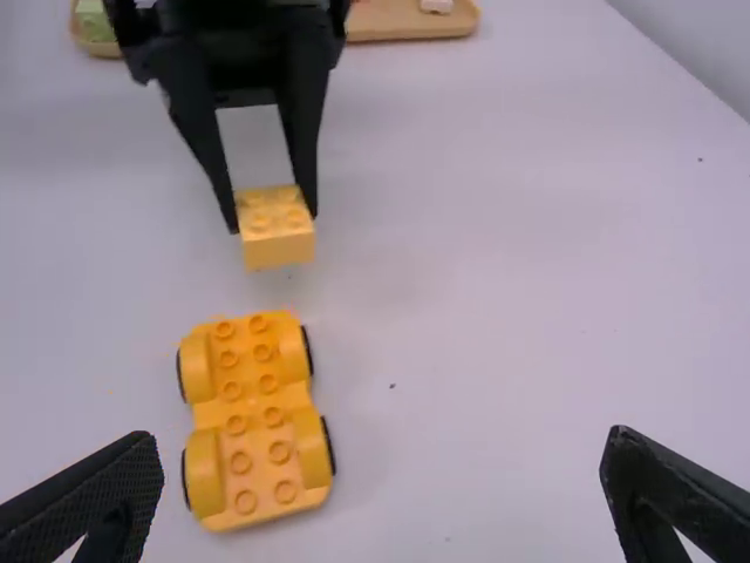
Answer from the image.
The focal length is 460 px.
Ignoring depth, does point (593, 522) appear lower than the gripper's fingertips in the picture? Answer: yes
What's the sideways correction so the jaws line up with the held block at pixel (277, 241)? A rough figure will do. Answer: 4 cm left
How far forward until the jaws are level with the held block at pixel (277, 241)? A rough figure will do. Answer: approx. 12 cm
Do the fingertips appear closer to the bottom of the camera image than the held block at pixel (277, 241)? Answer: yes
